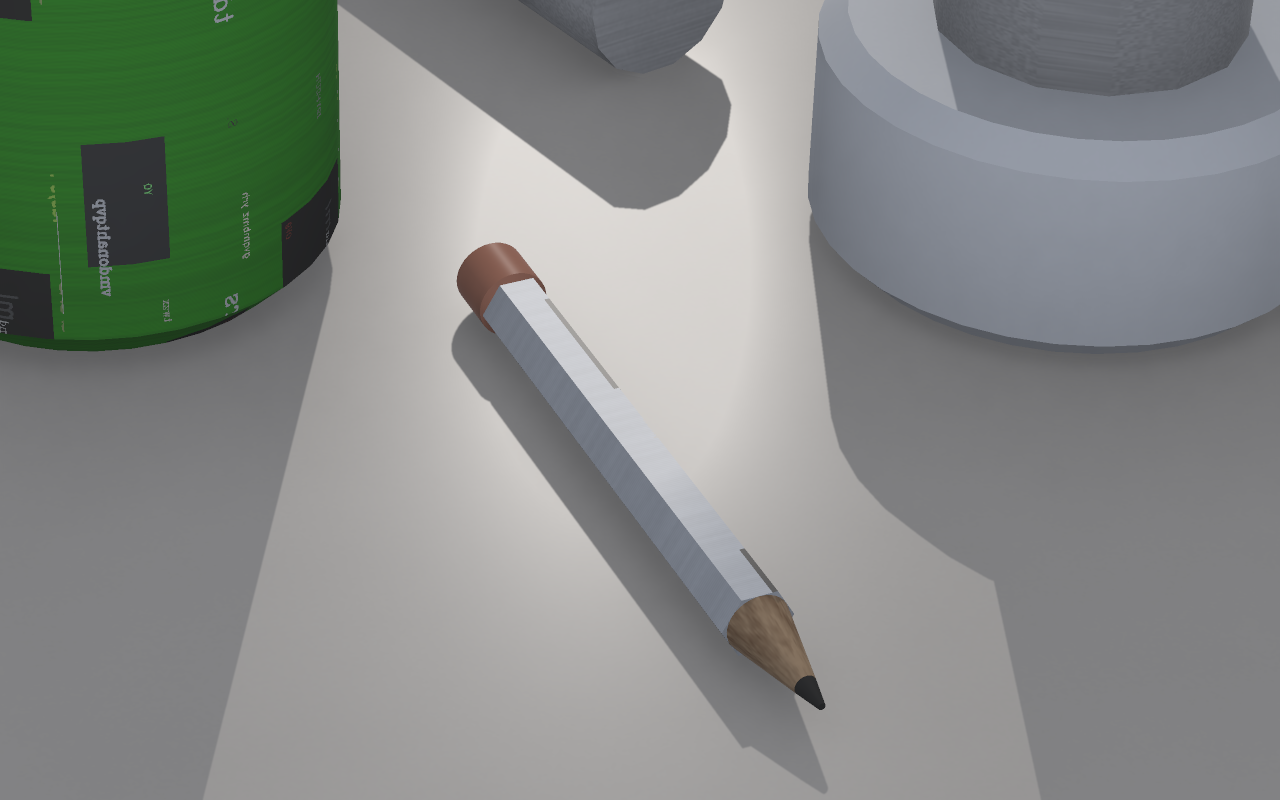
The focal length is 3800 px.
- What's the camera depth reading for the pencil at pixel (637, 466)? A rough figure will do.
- 49 cm or so.
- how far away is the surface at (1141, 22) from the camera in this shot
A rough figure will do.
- It's 52 cm away.
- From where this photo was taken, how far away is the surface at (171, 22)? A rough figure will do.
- About 49 cm.
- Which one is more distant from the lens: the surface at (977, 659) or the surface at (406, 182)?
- My answer is the surface at (406, 182).
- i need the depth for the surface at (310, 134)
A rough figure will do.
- Roughly 52 cm from the viewpoint.
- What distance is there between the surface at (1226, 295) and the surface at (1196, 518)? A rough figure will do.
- About 4 cm, straight-line.
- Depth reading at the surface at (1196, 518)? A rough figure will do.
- The camera is 50 cm from the surface at (1196, 518).
